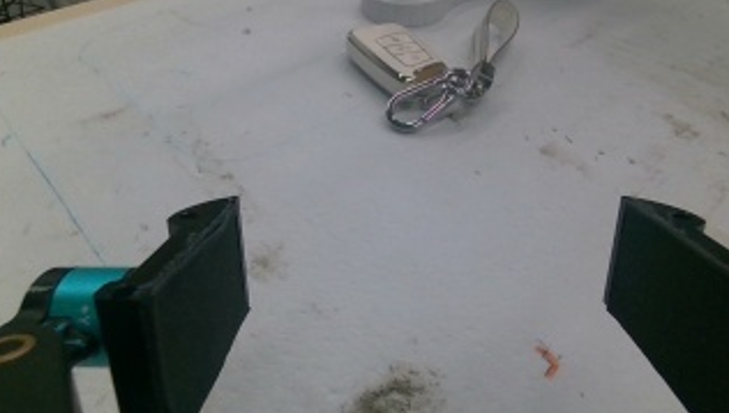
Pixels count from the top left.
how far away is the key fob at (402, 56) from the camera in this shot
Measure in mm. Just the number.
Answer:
269
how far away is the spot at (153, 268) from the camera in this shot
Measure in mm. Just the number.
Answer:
76
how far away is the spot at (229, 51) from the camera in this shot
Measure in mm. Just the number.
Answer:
310
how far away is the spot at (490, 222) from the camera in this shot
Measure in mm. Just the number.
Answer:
204
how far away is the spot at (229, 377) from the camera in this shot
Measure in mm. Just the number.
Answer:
157
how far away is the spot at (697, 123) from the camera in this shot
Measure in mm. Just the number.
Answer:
253
